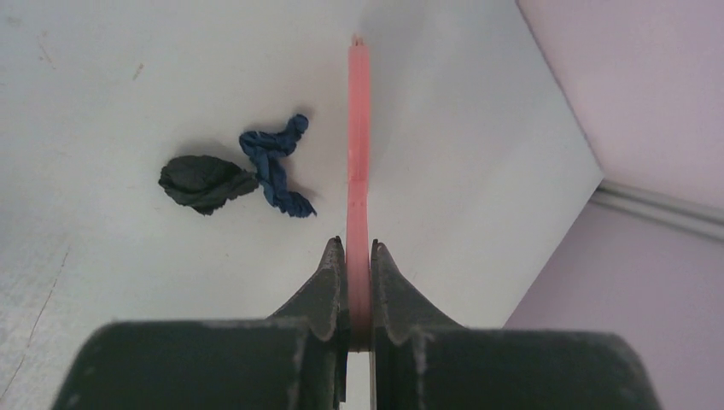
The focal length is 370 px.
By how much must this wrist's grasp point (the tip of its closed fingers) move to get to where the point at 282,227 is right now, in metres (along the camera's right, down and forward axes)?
(-0.061, 0.000, 0.128)

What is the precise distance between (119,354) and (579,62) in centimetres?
38.8

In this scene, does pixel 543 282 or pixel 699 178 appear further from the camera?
pixel 543 282

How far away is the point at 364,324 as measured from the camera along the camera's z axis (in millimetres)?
83

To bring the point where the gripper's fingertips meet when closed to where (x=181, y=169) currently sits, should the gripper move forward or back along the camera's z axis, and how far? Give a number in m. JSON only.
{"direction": "forward", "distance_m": 0.070}

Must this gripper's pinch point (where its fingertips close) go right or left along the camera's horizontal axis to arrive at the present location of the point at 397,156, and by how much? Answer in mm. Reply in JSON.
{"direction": "right", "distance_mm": 29}

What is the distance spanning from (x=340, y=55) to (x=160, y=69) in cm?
11.4

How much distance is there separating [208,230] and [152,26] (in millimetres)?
126

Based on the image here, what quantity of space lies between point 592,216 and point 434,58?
0.330 m

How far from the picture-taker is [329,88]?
10.25 inches

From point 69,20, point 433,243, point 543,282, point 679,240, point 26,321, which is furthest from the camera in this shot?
point 543,282

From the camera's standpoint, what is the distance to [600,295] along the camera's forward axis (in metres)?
0.437

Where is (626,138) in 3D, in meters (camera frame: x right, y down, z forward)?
(0.270, -0.069, 0.378)

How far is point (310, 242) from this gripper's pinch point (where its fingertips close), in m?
0.151

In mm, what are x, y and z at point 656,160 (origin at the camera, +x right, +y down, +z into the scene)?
(301, -46, 376)

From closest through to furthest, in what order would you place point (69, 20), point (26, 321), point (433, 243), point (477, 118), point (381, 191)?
point (69, 20) → point (26, 321) → point (381, 191) → point (477, 118) → point (433, 243)

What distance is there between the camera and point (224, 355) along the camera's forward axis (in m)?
0.033

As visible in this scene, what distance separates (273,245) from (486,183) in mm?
222

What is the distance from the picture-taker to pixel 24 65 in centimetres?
17.9

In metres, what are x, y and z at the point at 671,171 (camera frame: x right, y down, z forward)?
(0.316, -0.035, 0.376)

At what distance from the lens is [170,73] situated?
0.210 meters

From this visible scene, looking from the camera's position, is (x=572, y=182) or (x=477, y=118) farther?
(x=572, y=182)

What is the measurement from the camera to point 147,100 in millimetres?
208

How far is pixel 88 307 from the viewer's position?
8.97 inches

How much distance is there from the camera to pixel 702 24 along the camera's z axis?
23.7cm

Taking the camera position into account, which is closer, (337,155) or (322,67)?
(322,67)
